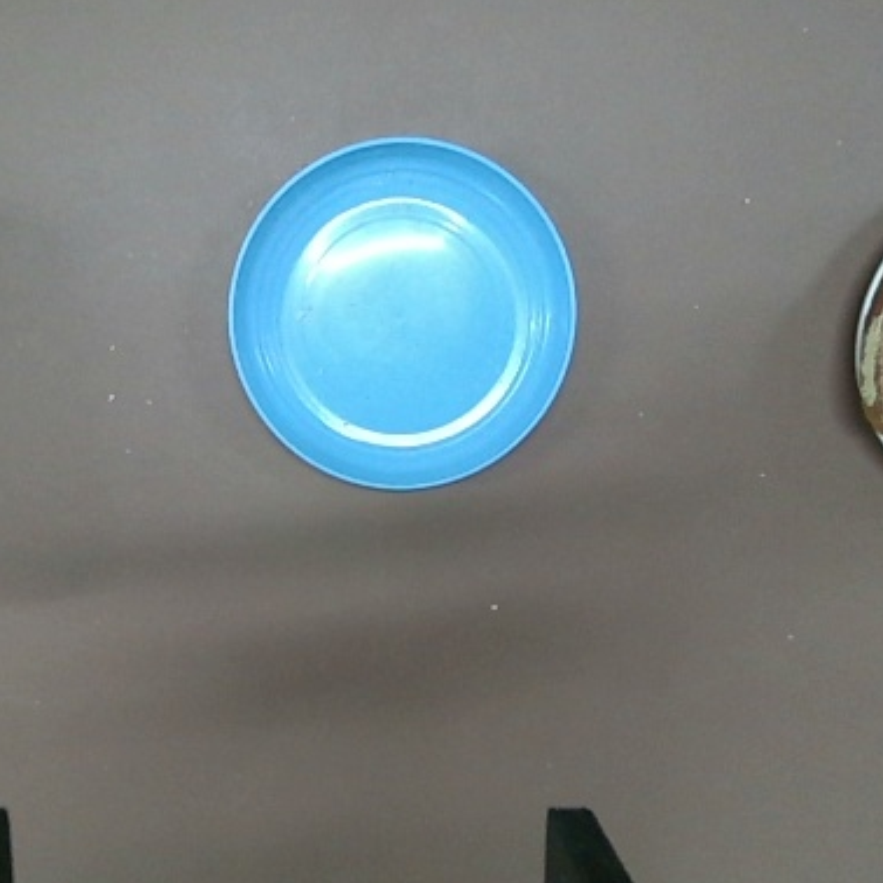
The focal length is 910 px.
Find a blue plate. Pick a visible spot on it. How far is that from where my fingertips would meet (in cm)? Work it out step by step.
Where the fingertips would meet: at (282, 826), depth ~ 16.4 cm
Blue plate: at (402, 304), depth ~ 53.1 cm
Ahead = object depth - fingertip depth = 53.1 - 16.4 = 36.7 cm
Right of the fingertips ~ 4.8 cm
Down from the fingertips ~ -16.7 cm
Total distance = sqrt(ahead**2 + right**2 + down**2) = sqrt(36.7**2 + 4.8**2 + (-16.7)**2) = 40.6 cm
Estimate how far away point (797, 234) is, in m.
0.532
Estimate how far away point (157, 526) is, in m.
0.563
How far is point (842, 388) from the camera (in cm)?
54.8
